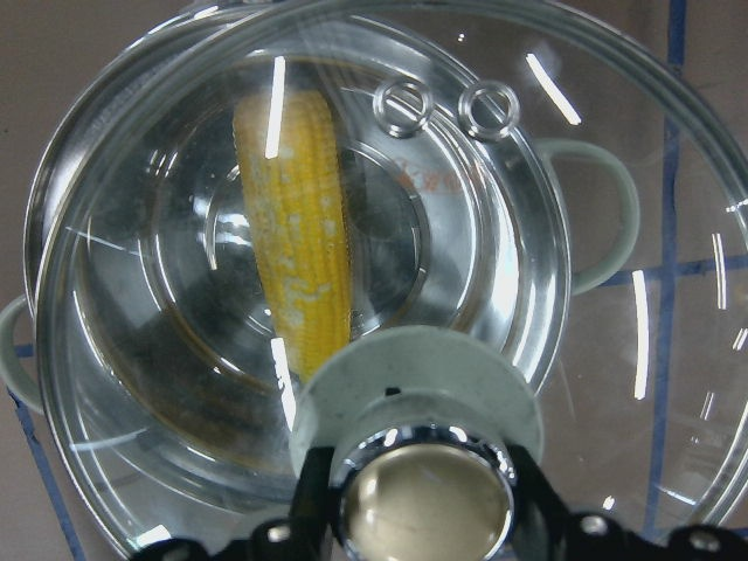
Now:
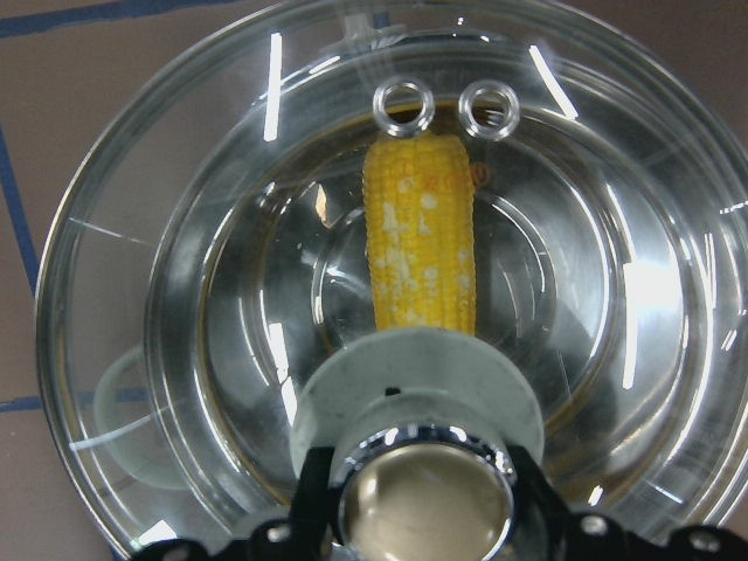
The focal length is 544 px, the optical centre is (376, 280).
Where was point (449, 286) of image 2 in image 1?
[313, 230]
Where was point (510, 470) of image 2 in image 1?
moved
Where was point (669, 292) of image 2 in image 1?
[510, 231]
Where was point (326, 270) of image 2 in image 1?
[219, 222]
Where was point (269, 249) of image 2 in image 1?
[159, 202]
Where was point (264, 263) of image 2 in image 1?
[156, 216]
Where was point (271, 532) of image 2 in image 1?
on the gripper
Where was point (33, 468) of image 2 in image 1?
out of view
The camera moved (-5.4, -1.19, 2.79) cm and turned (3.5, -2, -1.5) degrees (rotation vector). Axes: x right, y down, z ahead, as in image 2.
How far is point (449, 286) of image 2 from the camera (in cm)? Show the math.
In image 1: (313, 230)
Lens distortion: small
Without the rotation = (313, 230) rotated by (-3.5, 2, 1.5) degrees = (333, 262)
Parallax in x = 333 - 449 = -116 px
Pixels from centre = 333 - 376 = -43 px
Depth = (focal length · move right - pixels from centre · move ahead) / parallax = (544 · (-5.4) - (-43) · 2.79) / (-116) = (-2937.6 - (-119.97)) / (-116) = -2817.63 / (-116) = 24.3 cm
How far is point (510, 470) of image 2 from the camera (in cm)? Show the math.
In image 1: it moved, so can't triangulate
Depth ≈ 13.2 cm
